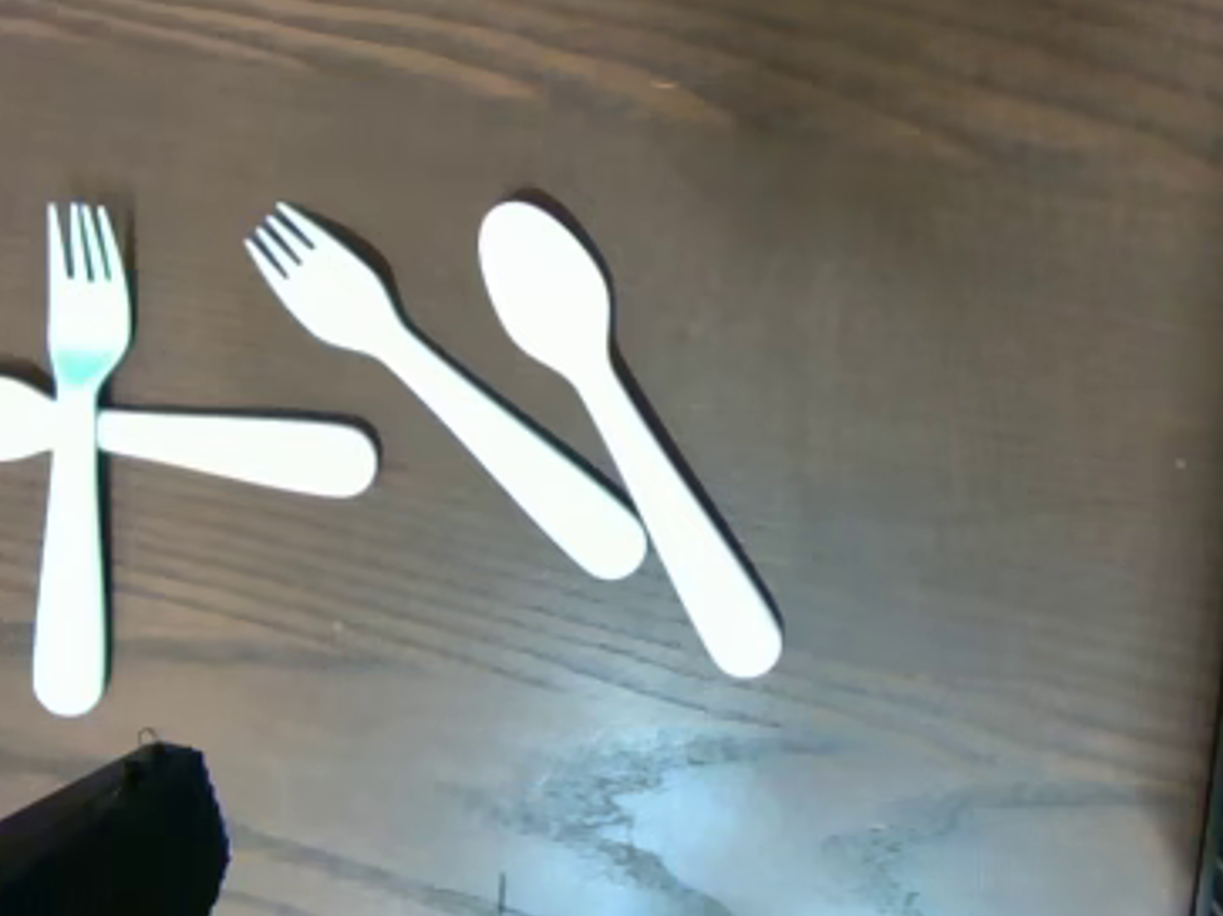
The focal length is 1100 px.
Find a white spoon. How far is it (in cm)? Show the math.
Location: (550, 294)
Edge pixels: (504, 203), (743, 675)
Size in pixels = √((743 − 504)² + (675 − 203)²) = 529 px
Real size ≈ 16.2 cm
Depth = focal length × real size ÷ size in pixels = 1100 × 16.2 ÷ 529 = 33.7 cm
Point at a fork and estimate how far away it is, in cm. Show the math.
Location: (85, 298)
Edge pixels: (75, 716), (91, 207)
Size in pixels = √((91 − 75)² + (716 − 207)²) = 509 px
Real size ≈ 16.3 cm
Depth = focal length × real size ÷ size in pixels = 1100 × 16.3 ÷ 509 = 35.2 cm
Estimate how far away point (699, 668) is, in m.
0.34
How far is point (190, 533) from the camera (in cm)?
34.9
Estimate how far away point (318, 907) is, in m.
0.35
